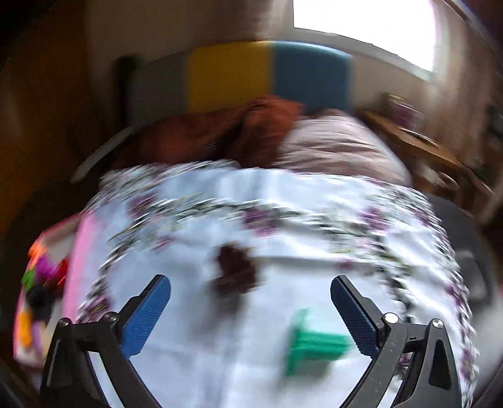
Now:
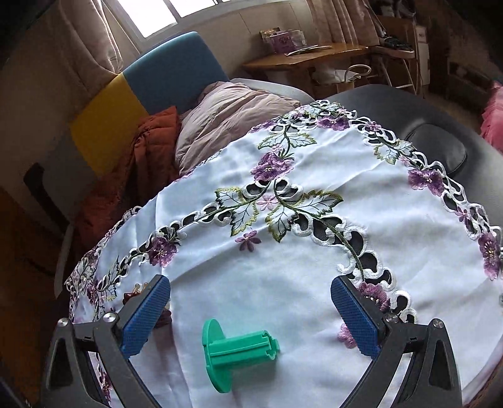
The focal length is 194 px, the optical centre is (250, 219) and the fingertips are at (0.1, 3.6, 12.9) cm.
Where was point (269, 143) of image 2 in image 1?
[378, 200]
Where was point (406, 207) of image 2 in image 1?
[439, 304]
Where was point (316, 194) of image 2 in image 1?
[397, 260]
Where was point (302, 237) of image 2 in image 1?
[379, 284]
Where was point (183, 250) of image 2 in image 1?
[283, 236]
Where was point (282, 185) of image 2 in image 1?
[377, 239]
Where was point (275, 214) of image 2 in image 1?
[367, 257]
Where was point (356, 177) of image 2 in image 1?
[422, 266]
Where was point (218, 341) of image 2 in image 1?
[310, 330]
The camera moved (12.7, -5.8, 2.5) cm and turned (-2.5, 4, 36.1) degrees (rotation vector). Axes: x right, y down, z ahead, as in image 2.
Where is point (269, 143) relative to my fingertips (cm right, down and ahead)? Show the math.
Same point in image 1: (378, 200)
Lens distortion: too large to triangulate
Depth by eye ≈ 31.5 cm
Right of the camera ≈ 3.4 cm
Down from the camera ≈ -13.2 cm
Offset = (right, down, depth) - fingertips = (3.4, -13.2, 31.5) - (0.1, 3.6, 12.9) = (3.3, -16.8, 18.6) cm
Between the fingers? no
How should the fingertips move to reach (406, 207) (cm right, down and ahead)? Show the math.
Same point in image 1: (439, 304)
Lens distortion: too large to triangulate
Depth by eye ≈ 16.6 cm
Right of the camera ≈ 17.7 cm
Down from the camera ≈ -1.3 cm
Offset = (right, down, depth) - fingertips = (17.7, -1.3, 16.6) - (0.1, 3.6, 12.9) = (17.6, -4.9, 3.7) cm
Between the fingers? no
